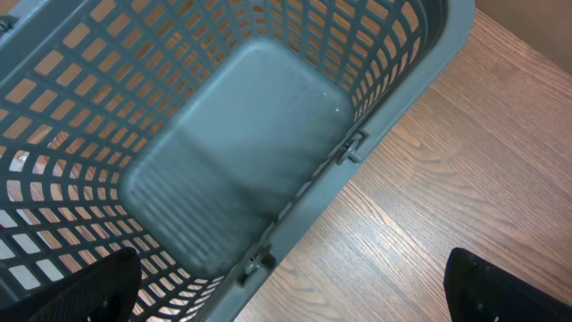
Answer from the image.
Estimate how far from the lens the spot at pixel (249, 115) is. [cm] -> 47.4
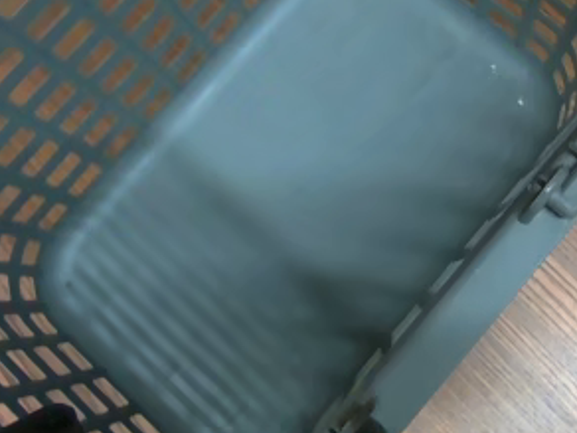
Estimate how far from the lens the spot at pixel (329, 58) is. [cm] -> 48.4
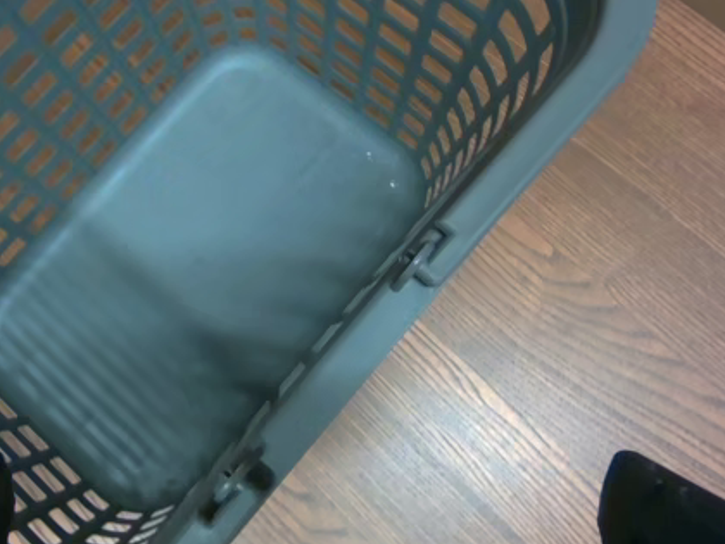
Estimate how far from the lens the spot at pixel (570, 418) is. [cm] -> 46.5
